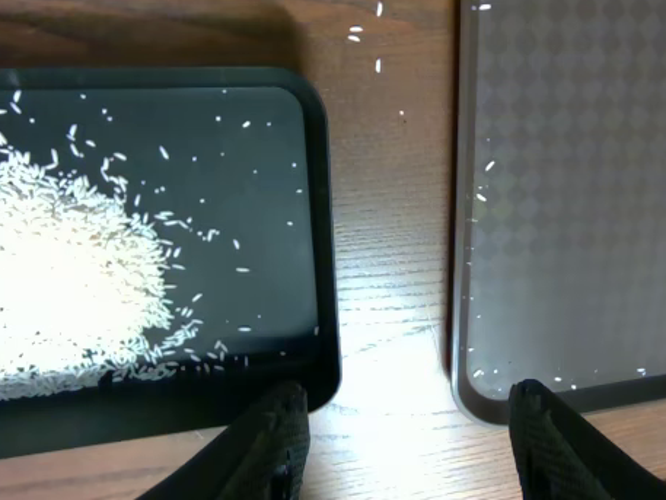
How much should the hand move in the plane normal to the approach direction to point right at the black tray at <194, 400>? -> left by 4.8 inches, then down by 5.3 inches
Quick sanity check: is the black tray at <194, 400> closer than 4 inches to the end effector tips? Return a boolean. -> false
